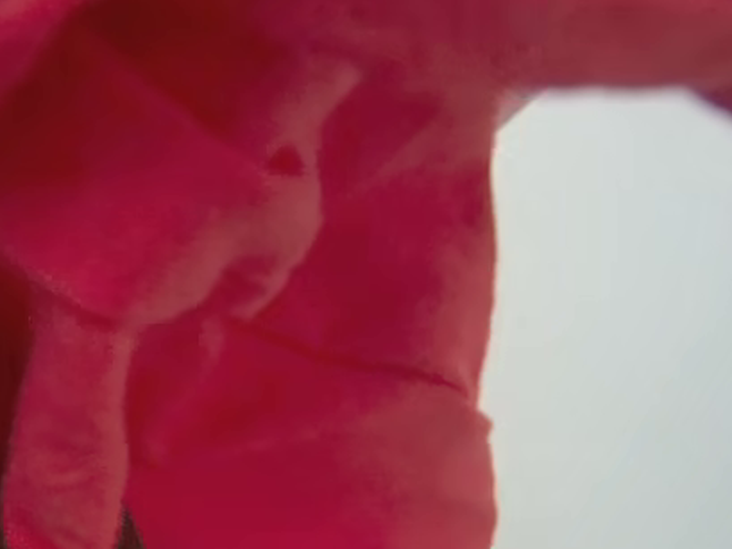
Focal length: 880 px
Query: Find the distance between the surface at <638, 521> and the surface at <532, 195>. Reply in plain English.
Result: The real-world distance between the surface at <638, 521> and the surface at <532, 195> is approximately 24.6 centimetres.
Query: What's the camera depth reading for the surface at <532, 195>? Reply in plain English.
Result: Measured from the camera, the surface at <532, 195> is 72.1 centimetres away.
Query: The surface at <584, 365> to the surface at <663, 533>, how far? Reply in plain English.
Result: distance from the surface at <584, 365> to the surface at <663, 533> is roughly 13.0 centimetres
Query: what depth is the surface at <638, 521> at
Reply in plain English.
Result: Relative to the camera, the surface at <638, 521> sits at a depth of 69.5 centimetres.
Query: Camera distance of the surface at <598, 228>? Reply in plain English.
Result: The distance between the lens and the surface at <598, 228> is 68.8 centimetres.
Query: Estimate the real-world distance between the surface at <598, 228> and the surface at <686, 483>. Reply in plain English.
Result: The Euclidean distance from the surface at <598, 228> to the surface at <686, 483> measures 18.3 centimetres.
